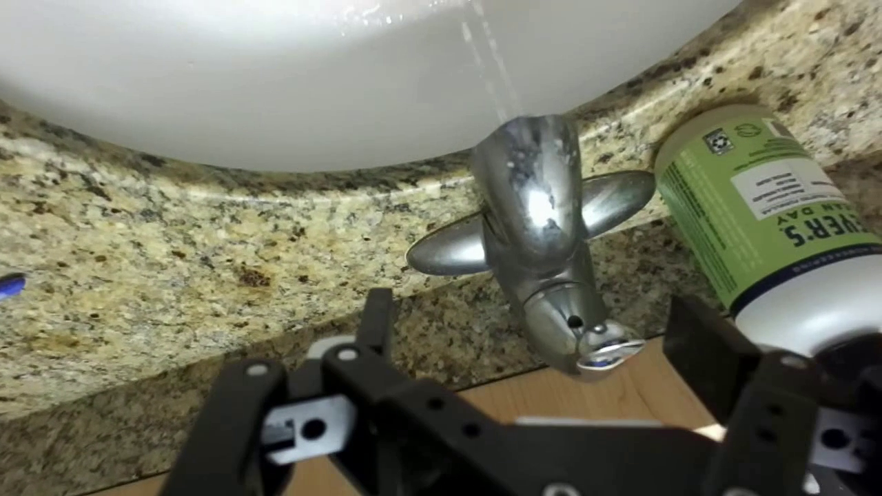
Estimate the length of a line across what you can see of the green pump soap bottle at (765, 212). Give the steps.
Actual size: about 12.6 cm
Opposite edges: (704, 111), (844, 341)
Size in the image = sqrt((844 - 704)^2 + (341 - 111)^2) = 269 px
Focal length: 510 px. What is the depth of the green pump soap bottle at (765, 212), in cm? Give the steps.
Distance = focal length * actual size / size in the image = 510 * 12.6 / 269 = 23.9 cm
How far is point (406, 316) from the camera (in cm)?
37.0
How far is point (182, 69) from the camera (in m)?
0.233
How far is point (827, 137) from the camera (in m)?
0.307
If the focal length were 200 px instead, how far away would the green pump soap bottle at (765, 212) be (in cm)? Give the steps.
Distance = focal length * actual size / size in the image = 200 * 12.6 / 269 = 9.4 cm
